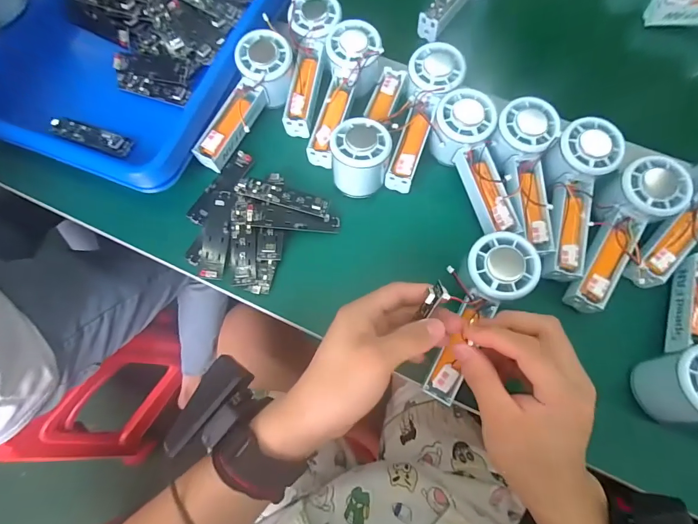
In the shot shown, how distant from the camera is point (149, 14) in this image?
415 mm

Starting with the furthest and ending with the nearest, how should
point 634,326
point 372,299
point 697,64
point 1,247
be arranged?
point 1,247
point 697,64
point 634,326
point 372,299

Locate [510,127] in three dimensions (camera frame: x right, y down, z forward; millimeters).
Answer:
(155, -129, 352)

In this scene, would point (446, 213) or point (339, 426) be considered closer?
point (339, 426)

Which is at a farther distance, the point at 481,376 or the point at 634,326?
the point at 634,326

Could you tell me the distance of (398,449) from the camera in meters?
0.49

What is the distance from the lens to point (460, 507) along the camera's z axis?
0.42 meters

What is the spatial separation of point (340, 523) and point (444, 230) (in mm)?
352

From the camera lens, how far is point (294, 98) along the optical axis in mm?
399

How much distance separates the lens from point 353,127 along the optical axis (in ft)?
1.16

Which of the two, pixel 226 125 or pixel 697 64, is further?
pixel 697 64

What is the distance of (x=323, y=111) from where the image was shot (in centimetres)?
38.9

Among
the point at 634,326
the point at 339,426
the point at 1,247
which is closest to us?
the point at 339,426

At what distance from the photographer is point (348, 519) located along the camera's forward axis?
1.365ft

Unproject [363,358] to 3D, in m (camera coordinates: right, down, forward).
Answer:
(0.009, 0.064, 0.245)

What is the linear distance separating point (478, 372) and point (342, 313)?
108mm

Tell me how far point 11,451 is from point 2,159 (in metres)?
0.46

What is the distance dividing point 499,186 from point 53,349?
0.63m

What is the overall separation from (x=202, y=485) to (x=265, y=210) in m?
0.24

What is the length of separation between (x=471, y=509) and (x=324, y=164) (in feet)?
1.39

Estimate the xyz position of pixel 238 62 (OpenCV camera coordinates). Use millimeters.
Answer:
(-114, -205, 378)

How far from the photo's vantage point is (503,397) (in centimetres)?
25.6

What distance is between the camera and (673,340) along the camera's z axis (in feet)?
1.05
